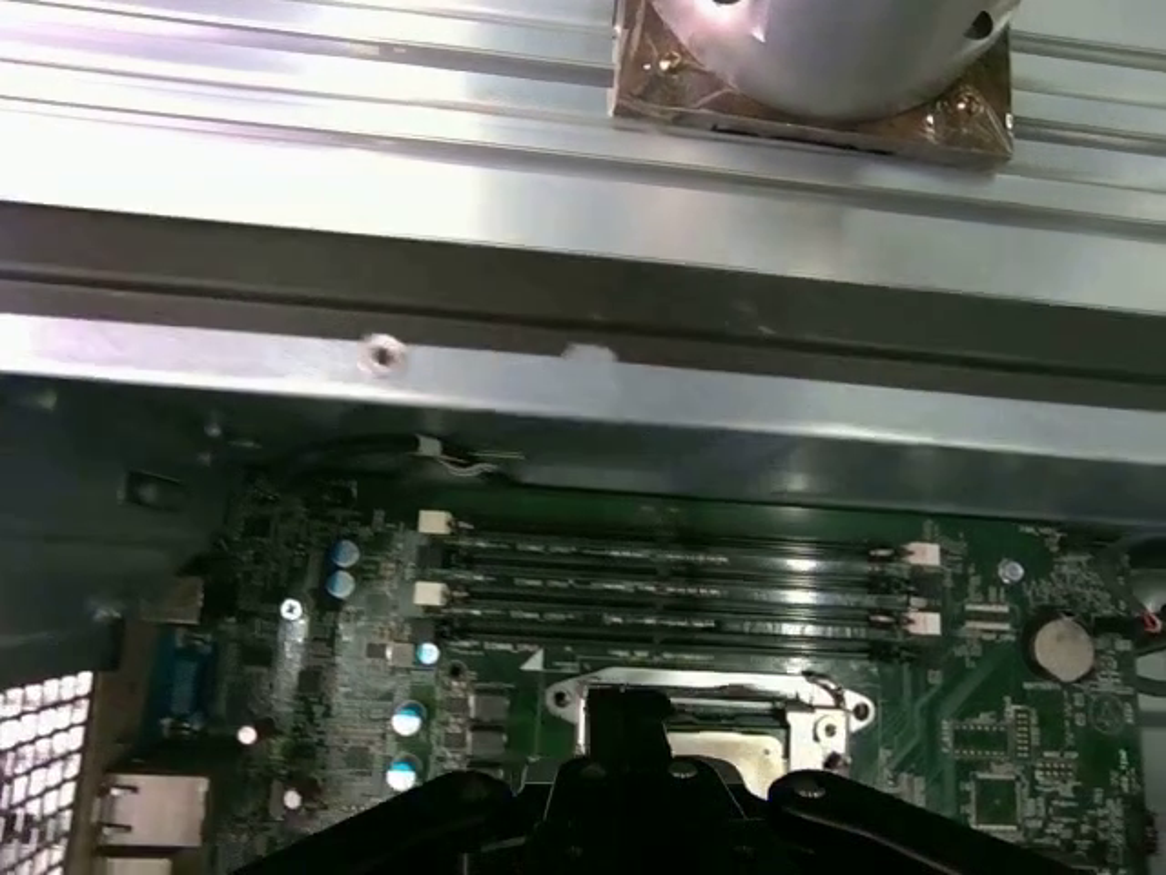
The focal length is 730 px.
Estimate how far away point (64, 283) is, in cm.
7.7
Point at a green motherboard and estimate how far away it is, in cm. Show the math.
Position in the image: (403, 637)
Edge pixels: (214, 673), (1134, 676)
Apparent span = √((1134 - 214)² + (676 - 673)²) = 920 px
Physical span ≈ 29.2 cm
Distance = focal length · physical span / apparent span = 730 · 29.2 / 920 = 23.2 cm
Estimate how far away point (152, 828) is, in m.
0.18
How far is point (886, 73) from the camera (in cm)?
25.5
